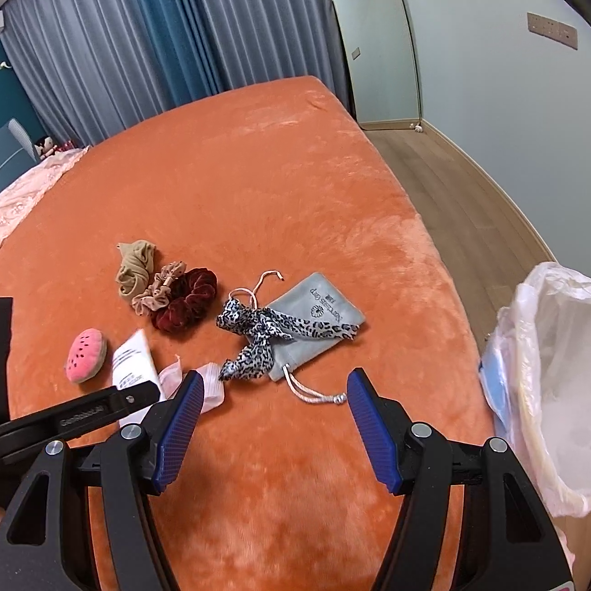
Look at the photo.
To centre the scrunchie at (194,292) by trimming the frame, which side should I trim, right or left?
right
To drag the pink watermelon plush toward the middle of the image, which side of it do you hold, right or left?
right
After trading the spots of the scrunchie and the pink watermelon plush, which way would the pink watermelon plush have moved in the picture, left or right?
right
